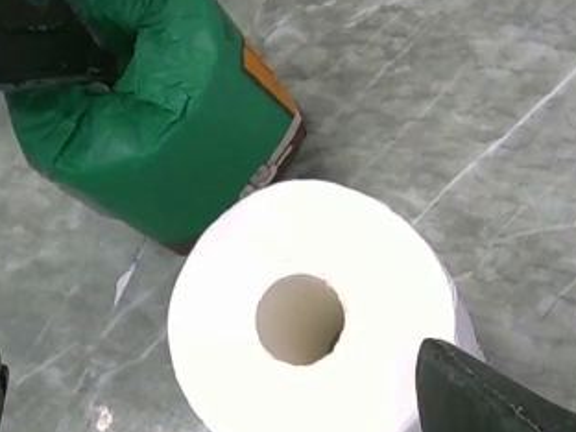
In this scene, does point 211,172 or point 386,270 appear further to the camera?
point 211,172

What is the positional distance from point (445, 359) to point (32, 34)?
0.24 meters

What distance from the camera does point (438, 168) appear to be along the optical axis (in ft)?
1.24

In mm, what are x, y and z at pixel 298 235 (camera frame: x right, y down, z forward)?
(3, 8, 279)

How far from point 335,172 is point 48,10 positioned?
0.549ft

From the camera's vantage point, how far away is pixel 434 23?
404 mm

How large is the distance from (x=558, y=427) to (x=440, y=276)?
16.2 cm

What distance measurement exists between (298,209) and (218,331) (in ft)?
0.18

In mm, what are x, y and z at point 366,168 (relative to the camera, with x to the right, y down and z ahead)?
(41, -24, 390)

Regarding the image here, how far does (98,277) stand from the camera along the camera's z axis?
0.42 meters

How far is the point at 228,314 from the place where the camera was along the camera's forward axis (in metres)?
0.28

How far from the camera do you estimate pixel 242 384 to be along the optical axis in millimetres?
267

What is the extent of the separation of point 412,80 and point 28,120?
0.654 ft

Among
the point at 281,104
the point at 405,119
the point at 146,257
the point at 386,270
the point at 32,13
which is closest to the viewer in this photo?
the point at 386,270

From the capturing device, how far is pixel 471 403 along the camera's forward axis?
116 millimetres

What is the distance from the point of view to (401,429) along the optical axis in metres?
0.25

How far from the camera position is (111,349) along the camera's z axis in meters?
0.41

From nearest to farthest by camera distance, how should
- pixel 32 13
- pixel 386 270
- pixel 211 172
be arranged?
pixel 386 270 → pixel 32 13 → pixel 211 172

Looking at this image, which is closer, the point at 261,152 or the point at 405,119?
the point at 261,152

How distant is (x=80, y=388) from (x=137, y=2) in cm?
21.6

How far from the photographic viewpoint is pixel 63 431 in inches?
15.77

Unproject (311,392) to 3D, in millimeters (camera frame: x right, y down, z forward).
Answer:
(8, 63, 258)
